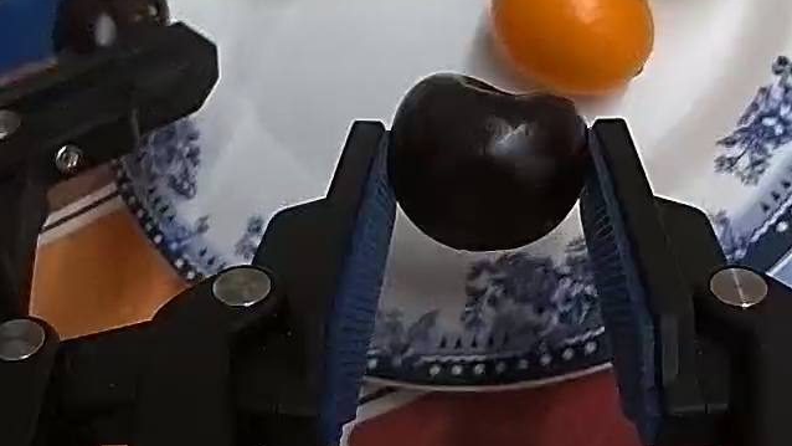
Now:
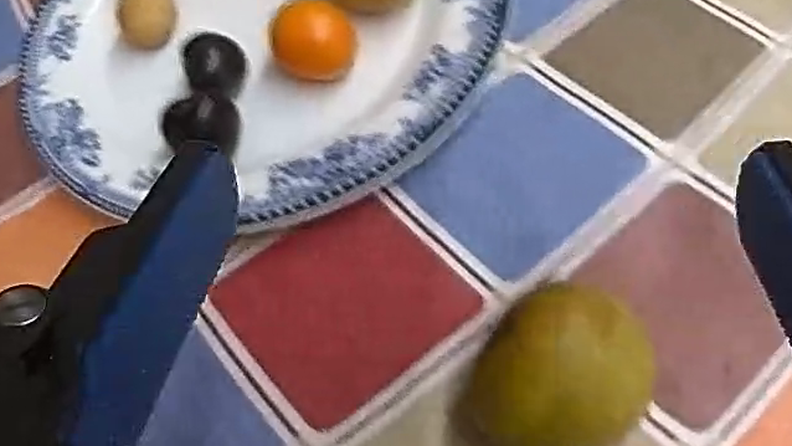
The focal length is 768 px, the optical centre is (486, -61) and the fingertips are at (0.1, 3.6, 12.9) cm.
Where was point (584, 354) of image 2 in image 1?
out of view
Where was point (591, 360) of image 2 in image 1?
out of view
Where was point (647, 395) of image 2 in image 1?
out of view
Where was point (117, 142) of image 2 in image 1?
[227, 154]
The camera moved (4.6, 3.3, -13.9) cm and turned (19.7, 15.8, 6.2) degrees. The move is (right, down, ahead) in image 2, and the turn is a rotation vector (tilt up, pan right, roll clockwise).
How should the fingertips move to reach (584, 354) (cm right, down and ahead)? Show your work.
Match in image 1: out of view, so can't triangulate
Depth ≈ 16.1 cm
Right of the camera ≈ 2.3 cm
Down from the camera ≈ 9.8 cm
From the fingertips = (right, down, depth) - fingertips = (2.3, 9.8, 16.1) - (0.1, 3.6, 12.9) = (2.2, 6.2, 3.2) cm
Would the fingertips close on that exact spot? no
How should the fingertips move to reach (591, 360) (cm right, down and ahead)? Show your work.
Match in image 1: out of view, so can't triangulate
Depth ≈ 16.0 cm
Right of the camera ≈ 2.5 cm
Down from the camera ≈ 9.9 cm
From the fingertips = (right, down, depth) - fingertips = (2.5, 9.9, 16.0) - (0.1, 3.6, 12.9) = (2.4, 6.3, 3.1) cm
Would the fingertips close on that exact spot? no
